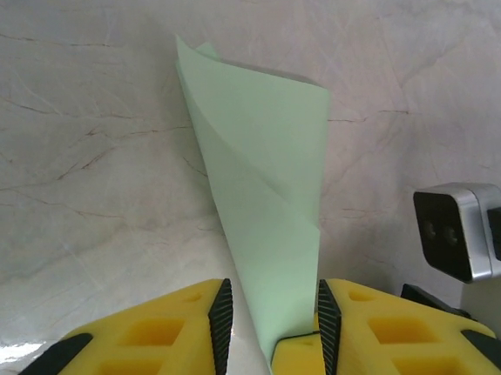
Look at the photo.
Along the approach vector, what's the offset from the TCP to the paper at (269,210)? Use centimeters. About 6.0 cm.
